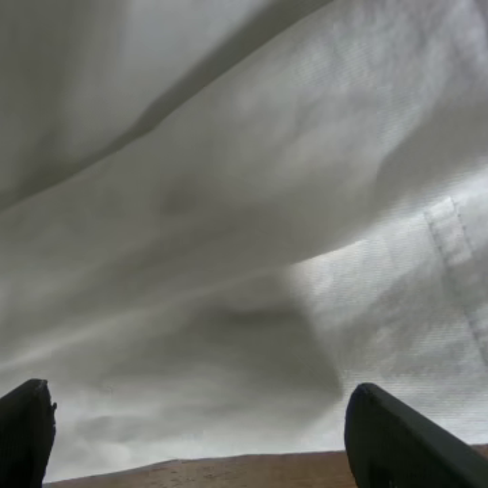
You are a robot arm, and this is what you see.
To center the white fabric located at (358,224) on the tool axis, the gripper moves 41 mm right and 28 mm up.
